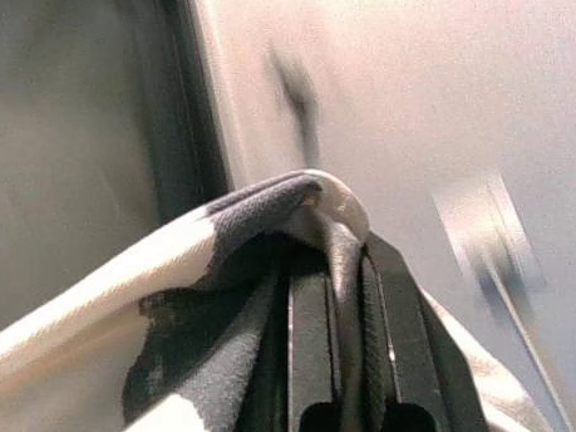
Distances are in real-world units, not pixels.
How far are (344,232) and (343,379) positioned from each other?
2.6 cm

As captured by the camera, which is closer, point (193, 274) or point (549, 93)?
point (193, 274)

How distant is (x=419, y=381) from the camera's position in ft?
0.225

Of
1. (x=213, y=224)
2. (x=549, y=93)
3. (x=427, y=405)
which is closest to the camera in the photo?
(x=427, y=405)

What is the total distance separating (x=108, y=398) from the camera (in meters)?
0.095

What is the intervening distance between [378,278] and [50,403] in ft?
0.208

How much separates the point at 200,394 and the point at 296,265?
2.8 cm

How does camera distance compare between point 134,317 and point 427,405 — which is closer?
point 427,405

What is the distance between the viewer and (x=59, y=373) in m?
0.094

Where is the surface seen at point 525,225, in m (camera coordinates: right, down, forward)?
(0.197, 0.007, 0.424)

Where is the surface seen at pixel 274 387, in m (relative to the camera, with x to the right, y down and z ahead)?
(-0.002, 0.023, 0.070)

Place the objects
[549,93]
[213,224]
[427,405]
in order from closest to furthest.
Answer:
[427,405]
[213,224]
[549,93]

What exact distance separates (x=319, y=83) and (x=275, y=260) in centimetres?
53.7

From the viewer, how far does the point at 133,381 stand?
94 millimetres

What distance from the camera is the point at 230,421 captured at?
2.49 inches

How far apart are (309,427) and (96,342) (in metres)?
0.047

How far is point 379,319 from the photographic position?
0.077 meters

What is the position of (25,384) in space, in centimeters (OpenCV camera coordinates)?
(-4.8, 3.1, 9.4)

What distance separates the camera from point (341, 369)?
7.8cm

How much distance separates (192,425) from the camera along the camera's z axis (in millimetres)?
63

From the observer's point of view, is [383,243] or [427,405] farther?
[383,243]

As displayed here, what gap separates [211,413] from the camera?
64 millimetres
